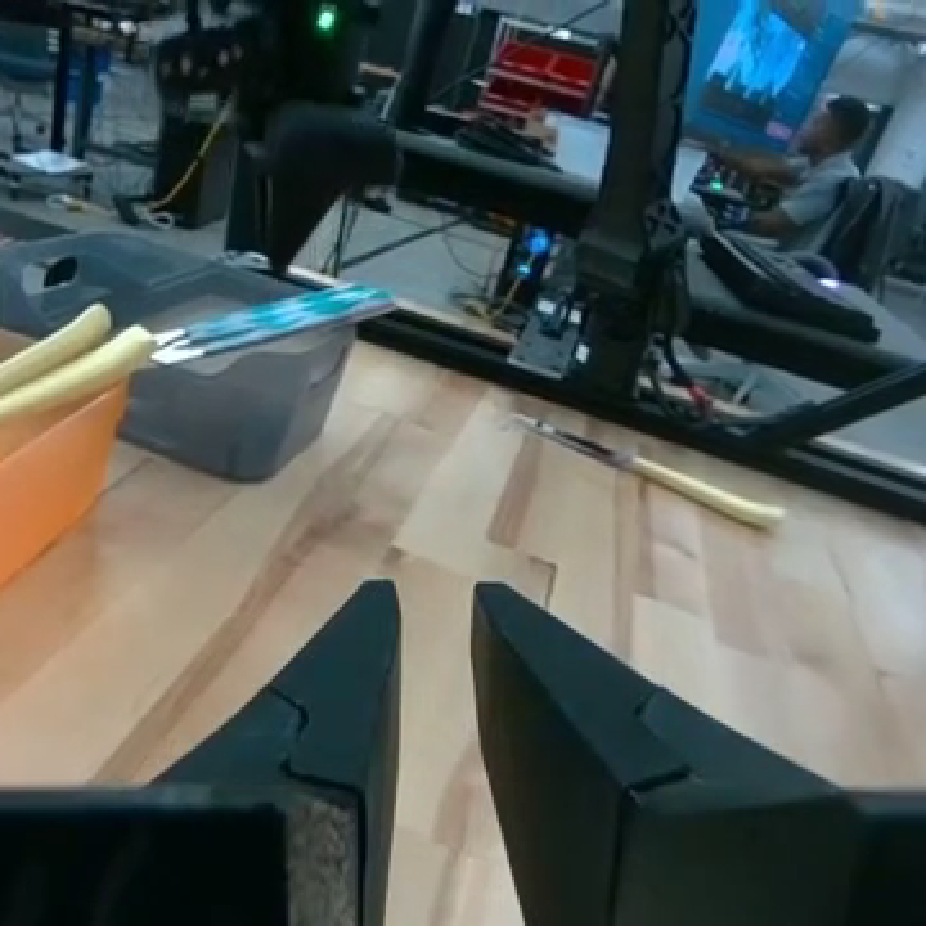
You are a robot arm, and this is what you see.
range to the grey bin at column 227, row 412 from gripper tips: 35.8 centimetres
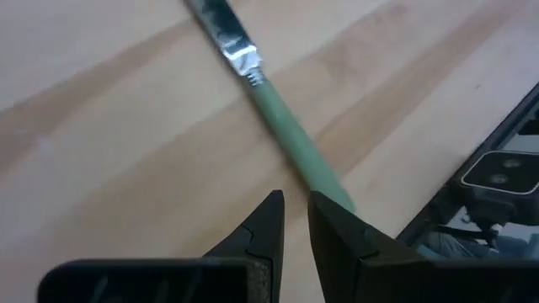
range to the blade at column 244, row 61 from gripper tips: 8.2 centimetres
